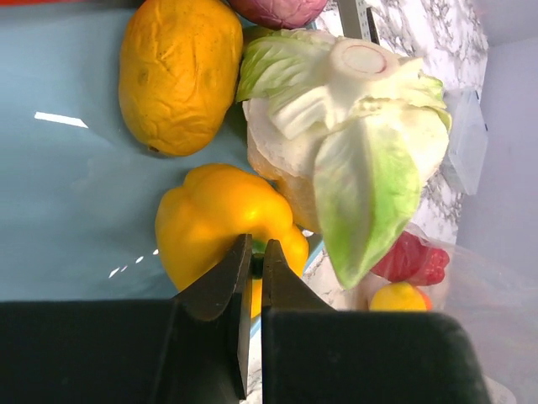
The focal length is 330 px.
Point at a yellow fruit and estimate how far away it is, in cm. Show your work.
Pixel: (181, 45)
Edge pixels: (119, 74), (237, 79)
Size in the image = √((237 − 119)² + (79 − 74)²) = 118 px
Actual size ≈ 5.6 cm
Depth = focal length × actual size / size in the image = 330 × 5.6 / 118 = 15.7 cm
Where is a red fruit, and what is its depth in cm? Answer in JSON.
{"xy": [414, 263], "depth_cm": 36.9}
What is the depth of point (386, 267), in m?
0.392
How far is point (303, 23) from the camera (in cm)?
17.9
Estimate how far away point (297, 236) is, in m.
0.164
